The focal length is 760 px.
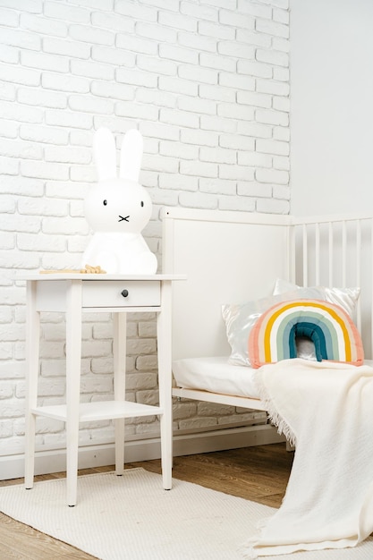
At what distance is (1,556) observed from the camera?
5.65 ft

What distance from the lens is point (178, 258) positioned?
2.69 meters

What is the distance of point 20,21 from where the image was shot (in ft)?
8.32

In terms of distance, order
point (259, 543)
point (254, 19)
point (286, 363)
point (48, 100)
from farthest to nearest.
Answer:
point (254, 19) > point (48, 100) > point (286, 363) > point (259, 543)

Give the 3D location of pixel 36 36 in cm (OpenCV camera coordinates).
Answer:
(-51, -82, 257)

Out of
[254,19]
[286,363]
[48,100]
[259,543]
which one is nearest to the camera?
[259,543]

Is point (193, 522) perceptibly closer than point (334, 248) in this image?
Yes

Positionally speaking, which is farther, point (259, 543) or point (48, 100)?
point (48, 100)

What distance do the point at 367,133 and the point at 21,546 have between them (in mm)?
1892

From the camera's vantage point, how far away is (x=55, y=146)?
2613 mm

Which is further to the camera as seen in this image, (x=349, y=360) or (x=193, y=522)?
(x=349, y=360)

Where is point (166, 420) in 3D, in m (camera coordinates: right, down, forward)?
(-0.06, 0.44, 2.37)

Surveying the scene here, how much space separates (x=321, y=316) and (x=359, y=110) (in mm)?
931

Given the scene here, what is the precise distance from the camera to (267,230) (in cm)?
294

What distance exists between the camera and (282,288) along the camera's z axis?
279 centimetres

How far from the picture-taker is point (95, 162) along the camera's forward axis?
2.49 m

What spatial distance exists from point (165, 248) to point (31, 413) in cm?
73

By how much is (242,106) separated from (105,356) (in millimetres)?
1170

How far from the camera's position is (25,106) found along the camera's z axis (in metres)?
2.54

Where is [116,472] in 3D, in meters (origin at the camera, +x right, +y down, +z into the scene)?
(-0.23, 0.64, 2.52)

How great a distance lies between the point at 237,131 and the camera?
10.1 ft

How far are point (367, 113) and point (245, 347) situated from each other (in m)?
1.05

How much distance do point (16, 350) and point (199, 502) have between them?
797 mm
